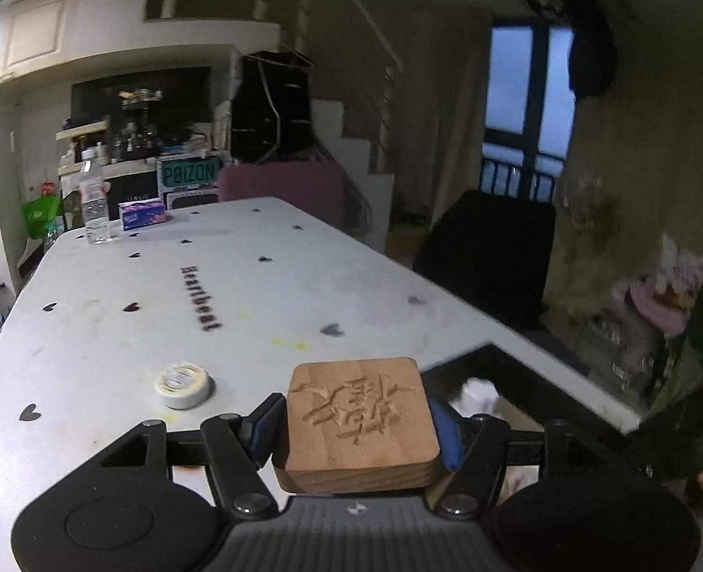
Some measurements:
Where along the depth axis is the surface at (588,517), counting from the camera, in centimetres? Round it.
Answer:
4 centimetres.
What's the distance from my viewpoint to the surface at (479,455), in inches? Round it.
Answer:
3 inches.
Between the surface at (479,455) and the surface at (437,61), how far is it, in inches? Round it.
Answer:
121 inches.
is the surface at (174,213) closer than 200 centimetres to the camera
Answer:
Yes.
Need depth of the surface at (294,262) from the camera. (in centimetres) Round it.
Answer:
59 centimetres.
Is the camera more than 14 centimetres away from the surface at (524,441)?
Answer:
No.
